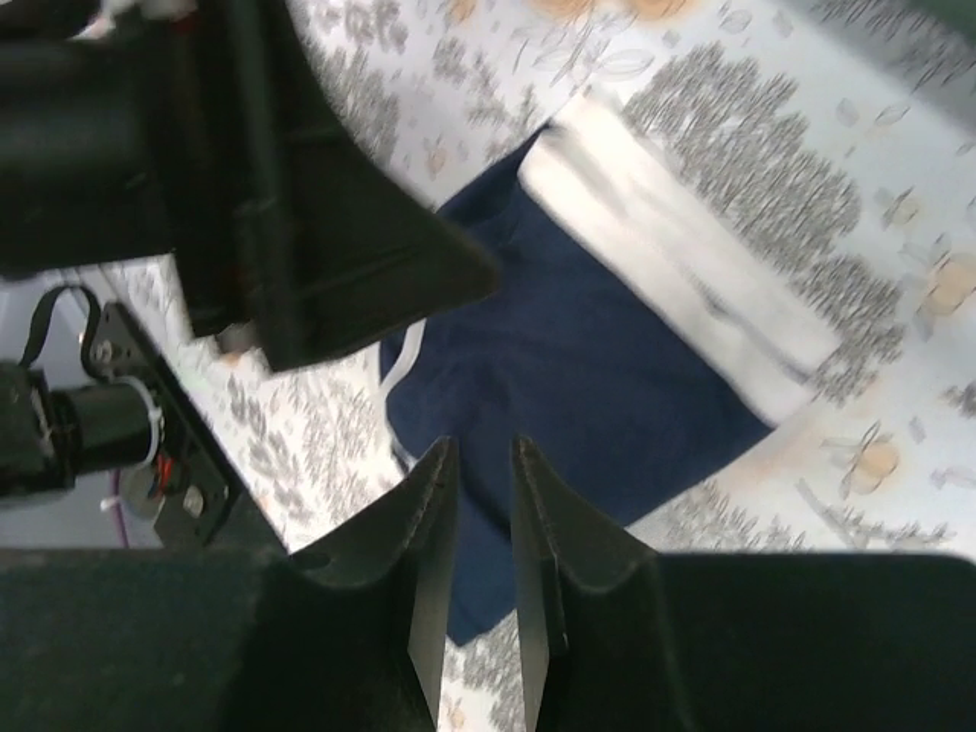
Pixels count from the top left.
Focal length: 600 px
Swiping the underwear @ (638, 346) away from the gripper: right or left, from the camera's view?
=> right
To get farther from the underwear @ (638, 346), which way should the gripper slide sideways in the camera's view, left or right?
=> left
